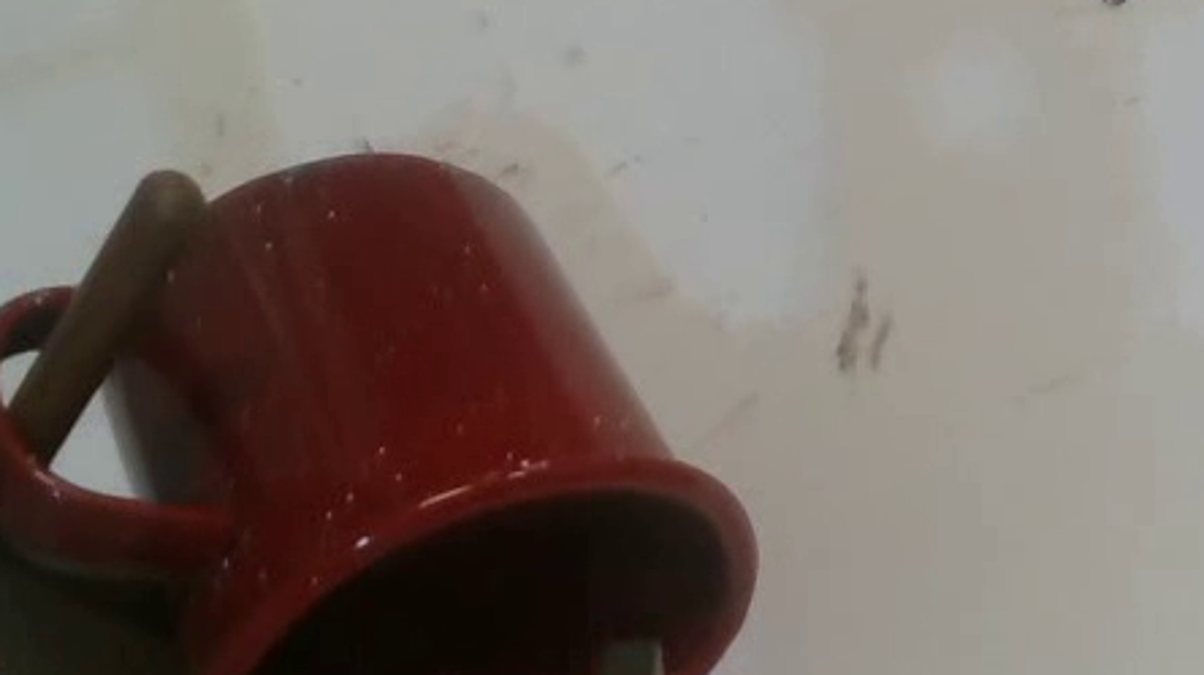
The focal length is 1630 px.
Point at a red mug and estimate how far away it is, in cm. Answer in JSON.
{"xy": [416, 492], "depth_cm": 24.0}
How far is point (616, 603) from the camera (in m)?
0.317
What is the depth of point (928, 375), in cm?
37.2
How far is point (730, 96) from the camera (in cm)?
41.8
